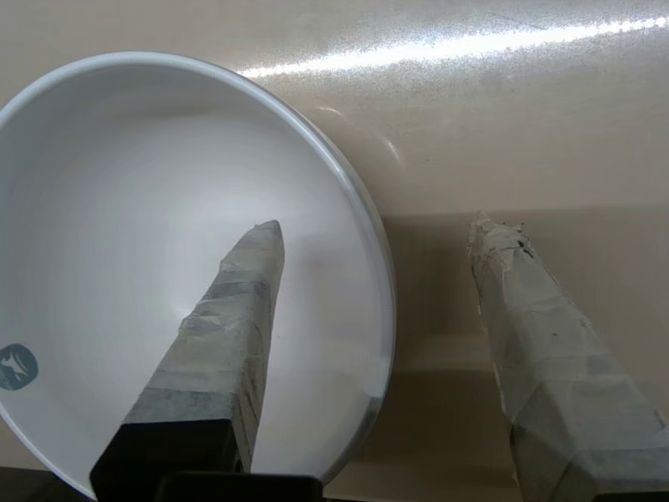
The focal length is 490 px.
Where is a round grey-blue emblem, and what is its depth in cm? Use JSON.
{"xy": [14, 366], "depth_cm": 12.7}
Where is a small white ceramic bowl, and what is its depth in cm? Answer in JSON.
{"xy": [104, 238], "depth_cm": 14.3}
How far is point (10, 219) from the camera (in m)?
0.124
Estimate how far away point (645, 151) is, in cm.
14.1
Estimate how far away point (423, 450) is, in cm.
17.7
